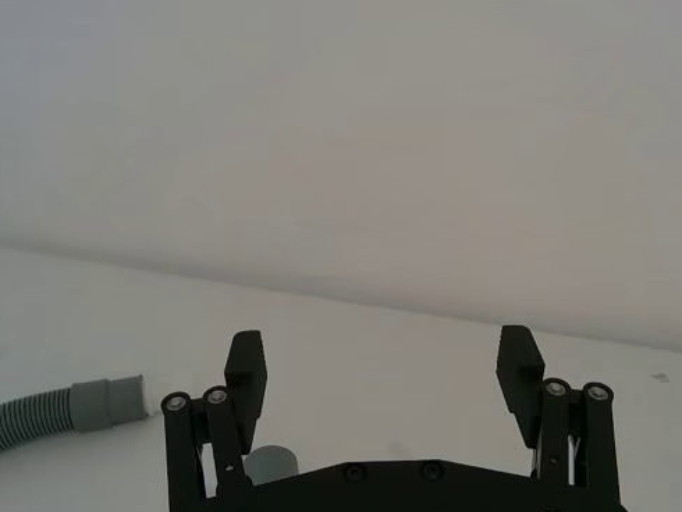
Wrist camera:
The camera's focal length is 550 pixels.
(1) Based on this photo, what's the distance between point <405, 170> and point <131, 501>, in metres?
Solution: Around 0.257 metres, point to point.
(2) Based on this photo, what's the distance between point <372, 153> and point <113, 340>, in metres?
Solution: Around 0.212 metres, point to point.
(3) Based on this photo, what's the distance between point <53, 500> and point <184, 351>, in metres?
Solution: Around 0.114 metres, point to point.
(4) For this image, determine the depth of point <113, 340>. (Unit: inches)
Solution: Roughly 14.1 inches.
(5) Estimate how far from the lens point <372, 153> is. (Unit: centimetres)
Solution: I'd say 37.9 centimetres.
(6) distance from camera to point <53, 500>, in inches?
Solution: Its depth is about 10.2 inches.
